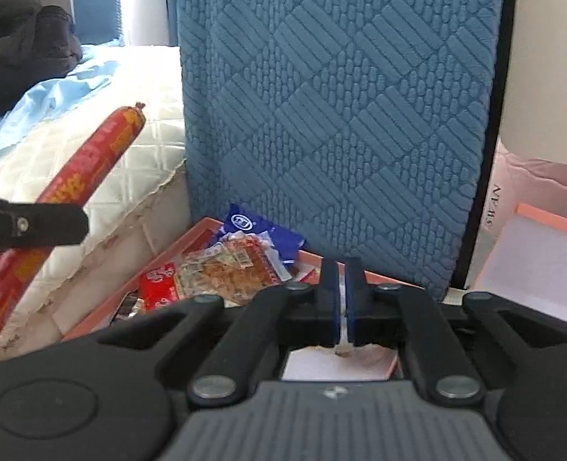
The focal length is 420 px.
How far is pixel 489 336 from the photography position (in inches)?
2.81

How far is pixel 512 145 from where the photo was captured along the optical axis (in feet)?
1.188

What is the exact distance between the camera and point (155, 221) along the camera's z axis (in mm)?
499

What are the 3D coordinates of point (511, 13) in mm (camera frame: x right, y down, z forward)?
(202, -191, 291)

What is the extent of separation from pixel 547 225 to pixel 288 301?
367 millimetres

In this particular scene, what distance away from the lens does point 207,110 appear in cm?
47.9

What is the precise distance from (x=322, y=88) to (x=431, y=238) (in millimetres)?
191

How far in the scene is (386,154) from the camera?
39.3cm

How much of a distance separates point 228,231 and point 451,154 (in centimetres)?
30.4

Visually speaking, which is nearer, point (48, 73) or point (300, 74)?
point (300, 74)

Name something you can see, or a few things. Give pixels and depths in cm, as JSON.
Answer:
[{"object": "blue packet", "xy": [263, 229], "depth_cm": 52.5}]

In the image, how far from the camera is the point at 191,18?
1.358 feet

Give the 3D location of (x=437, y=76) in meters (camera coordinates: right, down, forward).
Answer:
(0.133, -0.133, 0.325)

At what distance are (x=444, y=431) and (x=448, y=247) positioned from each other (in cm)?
39.0

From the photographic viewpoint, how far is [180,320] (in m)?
0.086

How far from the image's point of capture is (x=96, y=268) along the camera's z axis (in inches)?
16.85

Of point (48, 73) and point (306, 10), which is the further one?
point (48, 73)

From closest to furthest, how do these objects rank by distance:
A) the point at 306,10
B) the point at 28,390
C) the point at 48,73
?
the point at 28,390 < the point at 306,10 < the point at 48,73
